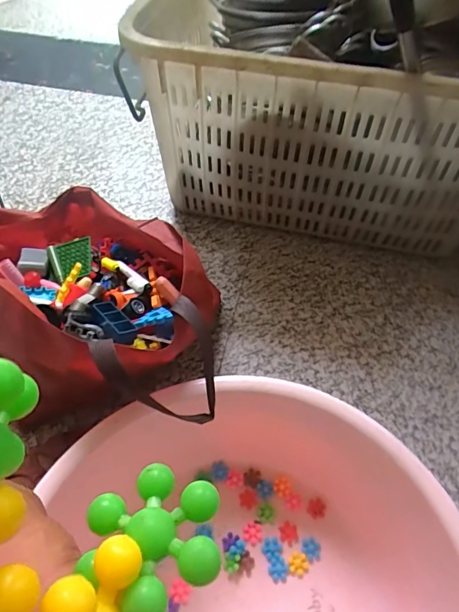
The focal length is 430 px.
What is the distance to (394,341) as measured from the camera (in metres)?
0.78

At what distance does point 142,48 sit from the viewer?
0.66 metres

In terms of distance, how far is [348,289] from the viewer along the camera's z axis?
84.7 centimetres

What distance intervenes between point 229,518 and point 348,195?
1.888 feet

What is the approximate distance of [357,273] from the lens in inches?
34.36

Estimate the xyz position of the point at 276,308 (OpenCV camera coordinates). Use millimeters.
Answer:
(90, 5, 817)

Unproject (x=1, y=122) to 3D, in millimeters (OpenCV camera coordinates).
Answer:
(-648, -523, 1211)

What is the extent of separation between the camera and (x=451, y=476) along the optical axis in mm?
643

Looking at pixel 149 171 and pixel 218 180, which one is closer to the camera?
pixel 218 180

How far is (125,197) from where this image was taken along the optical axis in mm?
1005

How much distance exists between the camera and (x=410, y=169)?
0.71 m

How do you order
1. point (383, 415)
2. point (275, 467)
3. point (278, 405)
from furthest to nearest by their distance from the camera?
point (383, 415) → point (275, 467) → point (278, 405)

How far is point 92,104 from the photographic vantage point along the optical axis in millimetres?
1257

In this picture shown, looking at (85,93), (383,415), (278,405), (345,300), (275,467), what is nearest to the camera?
(278,405)

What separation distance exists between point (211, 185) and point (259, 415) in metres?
0.48

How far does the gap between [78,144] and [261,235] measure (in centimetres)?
58.8

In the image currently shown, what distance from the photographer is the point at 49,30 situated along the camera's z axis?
180.6 centimetres

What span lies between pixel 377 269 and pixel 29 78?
131.7 cm

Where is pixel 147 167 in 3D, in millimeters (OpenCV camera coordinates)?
(-208, -348, 1072)

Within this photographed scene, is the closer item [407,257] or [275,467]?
[275,467]

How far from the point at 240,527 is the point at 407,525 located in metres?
0.22

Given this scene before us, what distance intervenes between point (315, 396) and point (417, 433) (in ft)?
0.85

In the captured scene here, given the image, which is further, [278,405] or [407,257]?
[407,257]
